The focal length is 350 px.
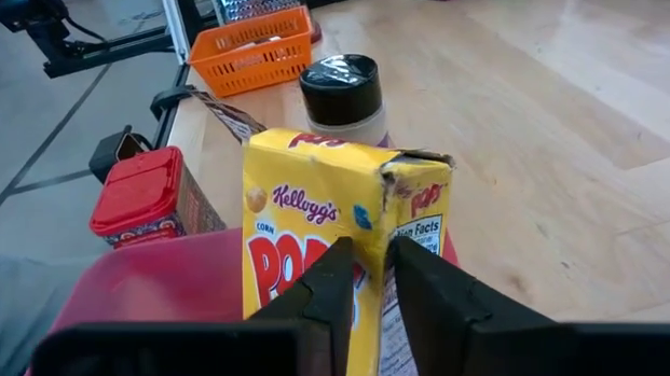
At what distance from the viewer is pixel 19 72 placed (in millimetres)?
3446

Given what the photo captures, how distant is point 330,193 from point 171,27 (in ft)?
2.03

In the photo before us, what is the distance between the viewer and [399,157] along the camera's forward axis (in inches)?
4.00

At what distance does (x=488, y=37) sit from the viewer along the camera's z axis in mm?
450

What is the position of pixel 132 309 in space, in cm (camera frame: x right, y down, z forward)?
(-10.2, 6.1, 17.4)

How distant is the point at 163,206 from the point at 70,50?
0.65m

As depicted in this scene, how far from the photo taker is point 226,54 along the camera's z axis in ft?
1.33

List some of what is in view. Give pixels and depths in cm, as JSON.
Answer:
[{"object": "red-lidded tin", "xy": [144, 194], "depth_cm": 19.9}]

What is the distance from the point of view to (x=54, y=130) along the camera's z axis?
2.48 m

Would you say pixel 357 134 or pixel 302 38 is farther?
pixel 302 38

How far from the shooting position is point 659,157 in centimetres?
25.2

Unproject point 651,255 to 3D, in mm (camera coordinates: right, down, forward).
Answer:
(185, 40, 200)

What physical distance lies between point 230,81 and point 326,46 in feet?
0.54

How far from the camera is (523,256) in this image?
215 millimetres

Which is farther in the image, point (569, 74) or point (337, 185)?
point (569, 74)

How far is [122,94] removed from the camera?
8.901 feet

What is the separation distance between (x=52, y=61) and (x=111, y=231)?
65.1 cm

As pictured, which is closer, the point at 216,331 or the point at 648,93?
the point at 216,331
